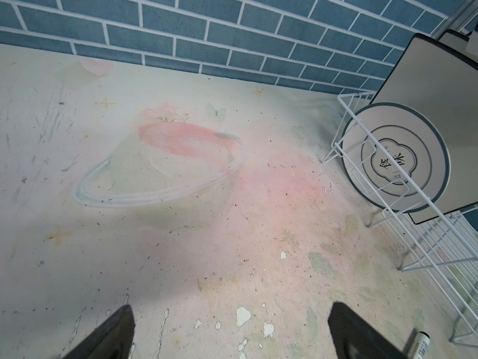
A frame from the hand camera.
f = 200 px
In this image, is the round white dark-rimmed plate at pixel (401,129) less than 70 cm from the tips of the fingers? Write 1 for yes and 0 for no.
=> 1
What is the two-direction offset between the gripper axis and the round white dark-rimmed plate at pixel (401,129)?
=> right: 26.2 cm; up: 3.6 cm
